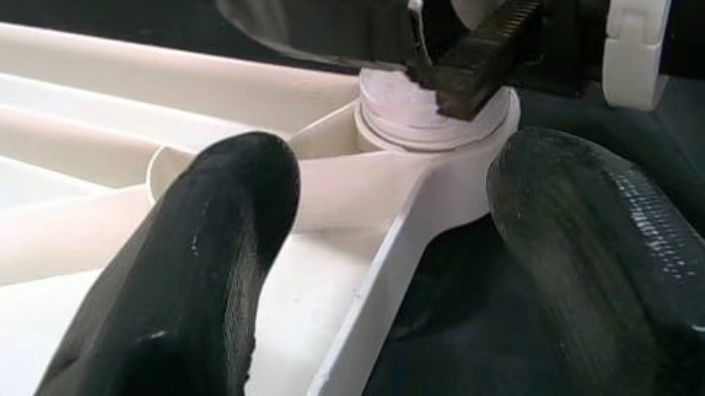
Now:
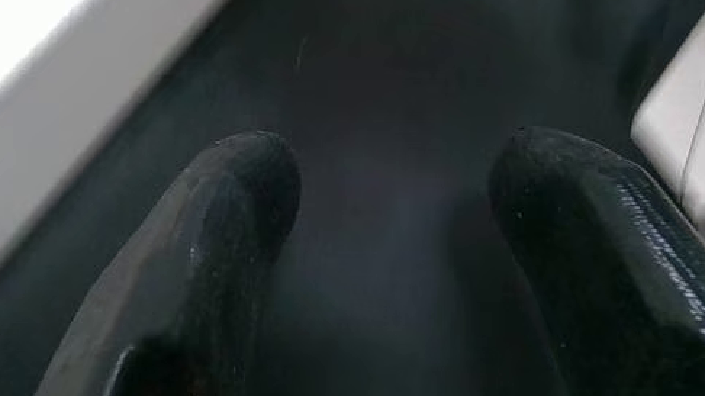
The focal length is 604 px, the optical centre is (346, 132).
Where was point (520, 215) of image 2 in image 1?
on the gripper
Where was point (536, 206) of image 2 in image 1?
on the gripper
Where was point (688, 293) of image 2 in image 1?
on the gripper
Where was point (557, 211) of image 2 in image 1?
on the gripper
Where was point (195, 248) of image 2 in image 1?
on the gripper
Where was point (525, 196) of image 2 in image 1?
on the gripper
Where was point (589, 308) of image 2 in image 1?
on the gripper
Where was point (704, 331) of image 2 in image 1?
on the gripper
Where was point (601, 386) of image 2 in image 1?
on the gripper
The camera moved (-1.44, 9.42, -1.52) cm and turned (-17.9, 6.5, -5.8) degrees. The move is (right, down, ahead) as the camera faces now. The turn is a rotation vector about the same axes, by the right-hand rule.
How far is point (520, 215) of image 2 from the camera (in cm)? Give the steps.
Same point in image 1: it moves with the camera, so can't triangulate
Depth: about 9.1 cm
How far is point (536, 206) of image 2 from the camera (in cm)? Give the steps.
Same point in image 1: it moves with the camera, so can't triangulate
Depth: about 8.5 cm
